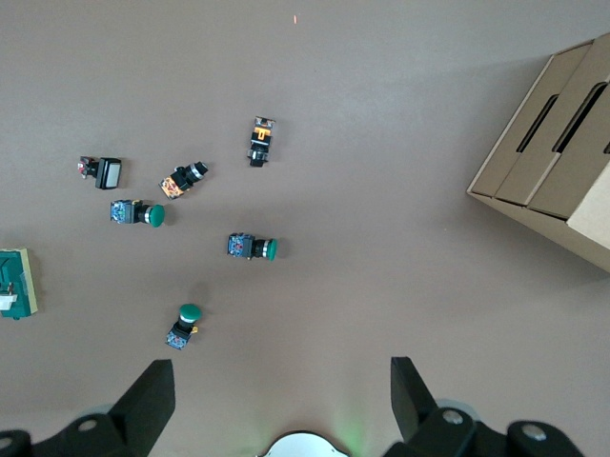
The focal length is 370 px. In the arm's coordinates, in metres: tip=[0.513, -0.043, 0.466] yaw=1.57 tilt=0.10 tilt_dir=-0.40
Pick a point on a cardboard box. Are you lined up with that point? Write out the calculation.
Cardboard box: pixel (554, 189)
Going straight down, the gripper lands at: (309, 207)
Error right in the picture ≈ 0.280 m
Error up in the picture ≈ 0.049 m
Picture right, in the arm's axes = (cos(yaw), sin(yaw)) = (cos(1.57), sin(1.57)) = (0.001, 1.000)
Picture up, in the arm's axes = (-sin(yaw), cos(yaw)) = (-1.000, 0.001)
Move = error right × picture right + error up × picture up = 0.280 × (0.001, 1.000) + 0.049 × (-1.000, 0.001) = (-0.049, 0.280) m
Target = tip + move = (0.513, -0.043) + (-0.049, 0.280) = (0.464, 0.237) m
Distance to move = √((-0.049)² + 0.280²) = 0.284 m
Lined up (within 0.02 m)? 0.284 ≥ 0.02, so no
